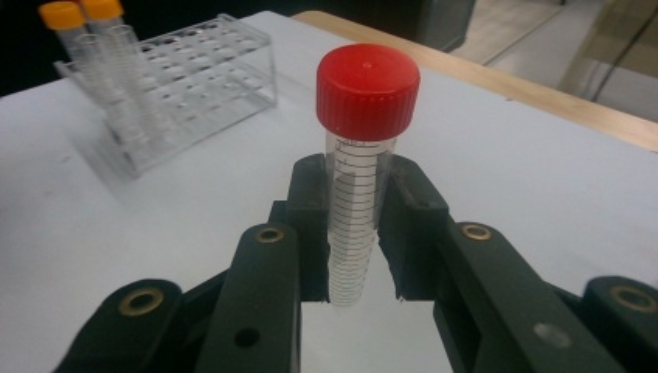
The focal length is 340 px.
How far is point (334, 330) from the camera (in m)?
0.194
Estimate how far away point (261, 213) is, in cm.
25.4
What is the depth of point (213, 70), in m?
0.305
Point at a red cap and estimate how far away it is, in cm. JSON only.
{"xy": [368, 76], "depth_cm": 5.7}
